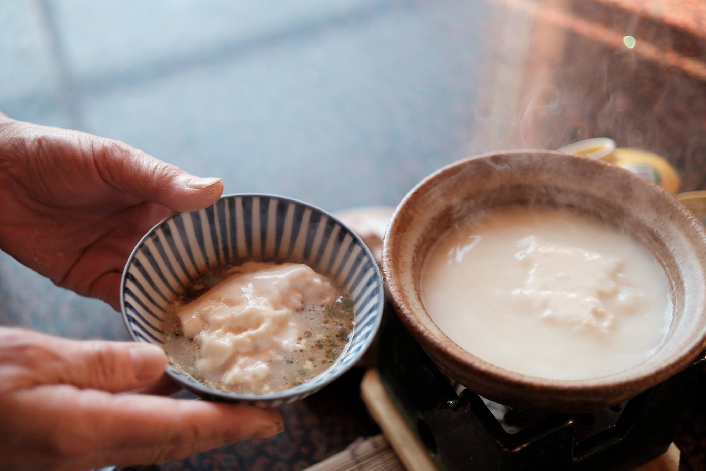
1. Is the breadth of the blue and white striped bowl at (243,244) smaller than 80 millimetres? (yes/no)
No.
2. What does the bowl rim at (289,390) measure across? Reply in plain English.
From the image, the width of the bowl rim at (289,390) is estimated at 110 millimetres.
3. Tell me: the blue and white striped bowl at (243,244) or the bowl rim at (289,390), which is nearer the camera? Reply in plain English.
Of the blue and white striped bowl at (243,244) and the bowl rim at (289,390), the camera is closer to the bowl rim.
